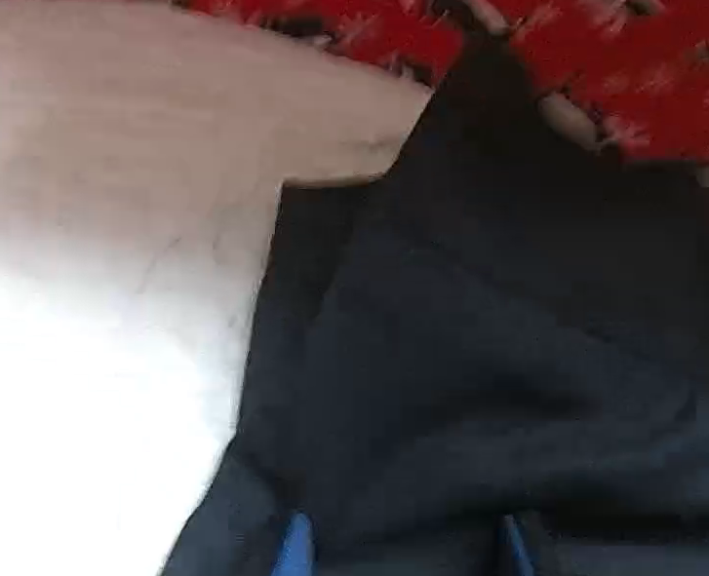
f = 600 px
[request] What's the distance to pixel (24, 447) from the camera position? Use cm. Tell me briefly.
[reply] The distance between the lens and pixel (24, 447) is 13.2 centimeters.
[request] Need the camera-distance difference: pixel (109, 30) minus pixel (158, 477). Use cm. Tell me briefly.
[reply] Relative to pixel (158, 477), pixel (109, 30) is further back by 9.4 centimeters.
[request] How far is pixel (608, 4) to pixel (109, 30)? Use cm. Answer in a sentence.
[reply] The vector from pixel (608, 4) to pixel (109, 30) has a length of 20.1 centimeters.
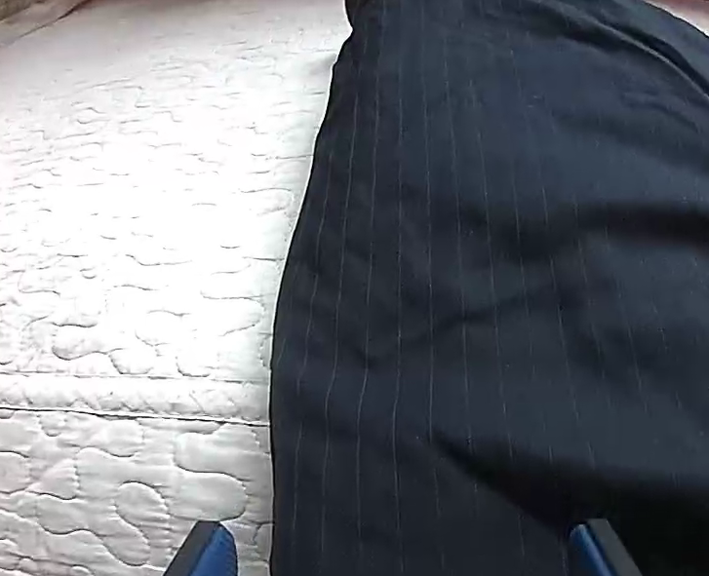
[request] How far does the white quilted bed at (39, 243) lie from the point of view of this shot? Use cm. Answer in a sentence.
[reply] Looking through the camera, the white quilted bed at (39, 243) is about 27.7 centimeters away.
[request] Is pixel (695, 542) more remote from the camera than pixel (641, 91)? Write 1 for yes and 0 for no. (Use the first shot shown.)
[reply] 0
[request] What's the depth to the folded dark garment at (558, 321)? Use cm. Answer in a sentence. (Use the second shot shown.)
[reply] The depth at the folded dark garment at (558, 321) is 17.4 centimeters.
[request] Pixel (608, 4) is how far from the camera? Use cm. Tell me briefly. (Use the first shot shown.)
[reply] Measured from the camera, pixel (608, 4) is 20.2 centimeters away.
